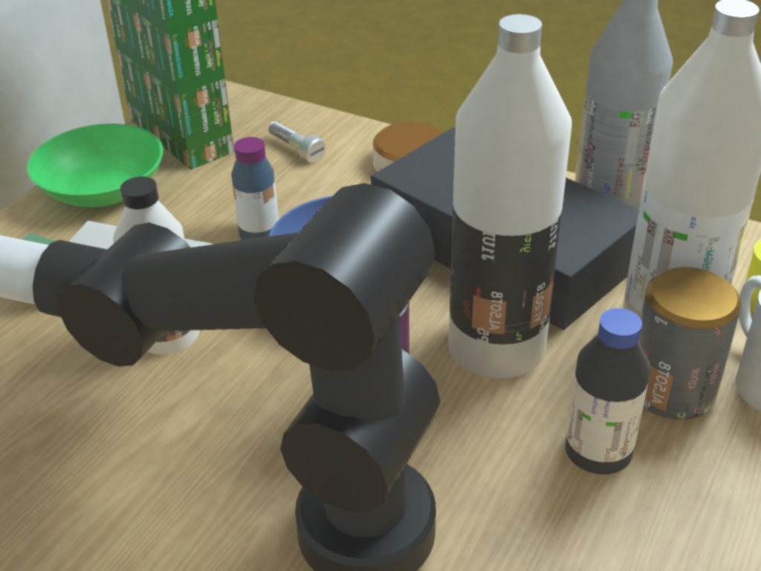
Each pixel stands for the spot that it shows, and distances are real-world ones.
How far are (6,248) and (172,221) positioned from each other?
13.6 centimetres

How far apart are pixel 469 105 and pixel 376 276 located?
0.241 meters

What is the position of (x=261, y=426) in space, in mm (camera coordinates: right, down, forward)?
(-100, 118, 856)

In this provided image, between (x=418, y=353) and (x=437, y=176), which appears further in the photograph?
(x=437, y=176)

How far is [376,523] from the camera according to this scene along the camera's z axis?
715 mm

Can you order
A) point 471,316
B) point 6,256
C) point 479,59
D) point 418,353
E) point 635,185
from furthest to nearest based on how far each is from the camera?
point 479,59 → point 635,185 → point 418,353 → point 471,316 → point 6,256

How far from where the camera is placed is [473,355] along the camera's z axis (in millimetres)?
889

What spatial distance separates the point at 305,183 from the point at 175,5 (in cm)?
23.3

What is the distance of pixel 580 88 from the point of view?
3.024 meters

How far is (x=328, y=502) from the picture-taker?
0.690m

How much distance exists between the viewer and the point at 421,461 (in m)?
0.824

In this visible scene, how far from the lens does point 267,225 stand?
1.043 m

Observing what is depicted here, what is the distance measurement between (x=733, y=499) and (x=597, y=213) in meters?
0.306

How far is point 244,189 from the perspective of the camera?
3.322 ft

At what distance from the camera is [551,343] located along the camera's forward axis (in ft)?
3.049

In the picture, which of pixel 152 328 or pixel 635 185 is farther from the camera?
pixel 635 185

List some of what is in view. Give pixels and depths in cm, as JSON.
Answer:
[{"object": "bolt", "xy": [305, 146], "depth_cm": 115.2}]

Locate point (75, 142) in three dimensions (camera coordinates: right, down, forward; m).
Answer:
(-0.346, -0.162, 1.159)
